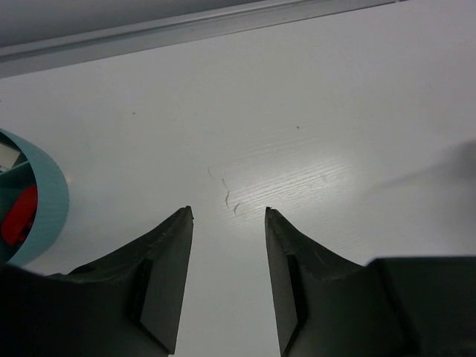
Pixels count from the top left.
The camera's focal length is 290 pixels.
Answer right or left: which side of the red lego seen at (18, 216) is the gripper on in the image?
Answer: Right.
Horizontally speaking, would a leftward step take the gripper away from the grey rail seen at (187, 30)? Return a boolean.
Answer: False
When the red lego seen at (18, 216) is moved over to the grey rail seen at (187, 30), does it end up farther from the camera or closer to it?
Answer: Farther.
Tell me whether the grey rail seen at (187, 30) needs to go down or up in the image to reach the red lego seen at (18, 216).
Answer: Down.
